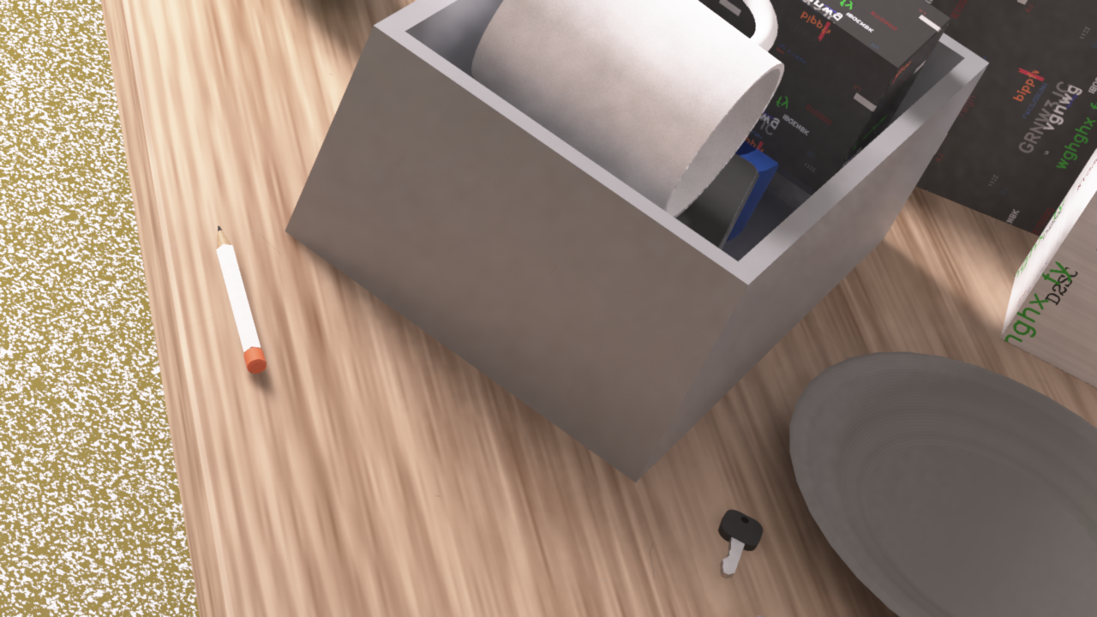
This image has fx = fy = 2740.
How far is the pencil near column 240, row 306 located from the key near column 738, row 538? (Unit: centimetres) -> 24 cm
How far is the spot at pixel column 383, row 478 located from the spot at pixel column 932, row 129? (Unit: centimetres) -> 37 cm
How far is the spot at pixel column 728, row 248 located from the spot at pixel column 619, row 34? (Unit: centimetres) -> 22 cm
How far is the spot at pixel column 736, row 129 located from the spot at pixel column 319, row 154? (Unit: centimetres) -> 20 cm
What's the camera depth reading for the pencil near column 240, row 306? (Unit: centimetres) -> 119 cm
